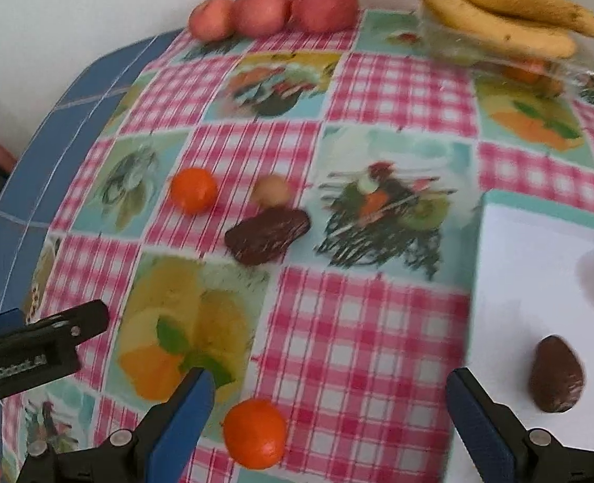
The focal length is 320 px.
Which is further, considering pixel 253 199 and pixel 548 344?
pixel 253 199

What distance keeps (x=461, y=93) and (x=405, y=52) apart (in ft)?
0.291

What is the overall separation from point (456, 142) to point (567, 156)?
0.102 m

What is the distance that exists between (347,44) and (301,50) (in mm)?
50

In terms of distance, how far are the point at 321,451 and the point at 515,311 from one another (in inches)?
5.54

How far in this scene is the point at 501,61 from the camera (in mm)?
210

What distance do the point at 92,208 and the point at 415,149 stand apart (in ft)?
0.980

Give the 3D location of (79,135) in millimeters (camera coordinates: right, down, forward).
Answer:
(-306, -158, 361)

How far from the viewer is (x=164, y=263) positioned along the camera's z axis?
22.6cm

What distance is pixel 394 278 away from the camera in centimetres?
18.5

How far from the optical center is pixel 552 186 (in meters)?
0.182

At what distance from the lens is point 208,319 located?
20.0 cm

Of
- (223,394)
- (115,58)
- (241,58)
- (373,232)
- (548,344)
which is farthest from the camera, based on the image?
(115,58)

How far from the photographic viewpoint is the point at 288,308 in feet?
0.629

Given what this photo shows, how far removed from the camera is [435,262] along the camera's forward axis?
0.184 metres

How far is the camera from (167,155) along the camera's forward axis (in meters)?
0.278

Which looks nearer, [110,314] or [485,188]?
[485,188]

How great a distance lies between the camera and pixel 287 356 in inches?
7.05

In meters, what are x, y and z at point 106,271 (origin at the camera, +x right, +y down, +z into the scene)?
(-0.163, 0.020, 0.239)

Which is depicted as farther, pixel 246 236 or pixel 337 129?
pixel 337 129

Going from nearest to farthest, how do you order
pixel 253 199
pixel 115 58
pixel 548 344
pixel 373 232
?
pixel 548 344, pixel 373 232, pixel 253 199, pixel 115 58

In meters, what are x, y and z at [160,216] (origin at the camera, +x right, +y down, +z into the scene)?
(-0.113, -0.023, 0.248)

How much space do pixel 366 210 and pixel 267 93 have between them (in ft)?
0.515
